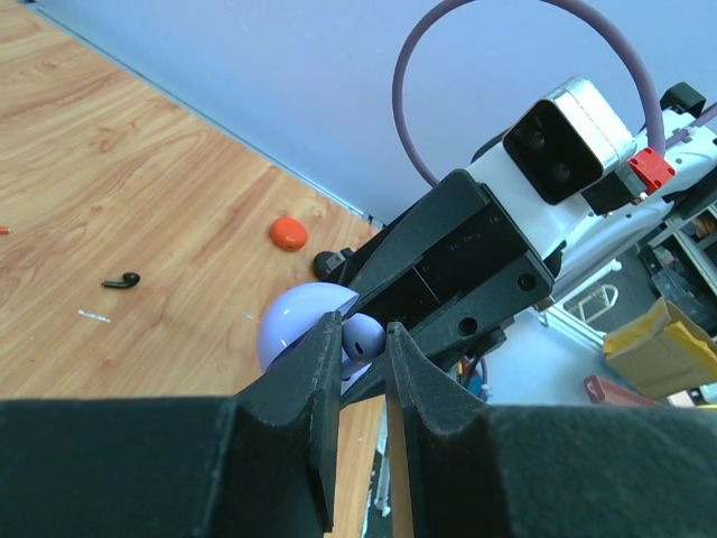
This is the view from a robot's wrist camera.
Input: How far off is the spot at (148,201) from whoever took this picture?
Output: around 0.499 meters
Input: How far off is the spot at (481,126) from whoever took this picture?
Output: around 0.688 meters
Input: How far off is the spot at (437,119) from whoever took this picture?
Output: around 0.694 meters
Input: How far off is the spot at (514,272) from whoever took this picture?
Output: around 0.194 meters
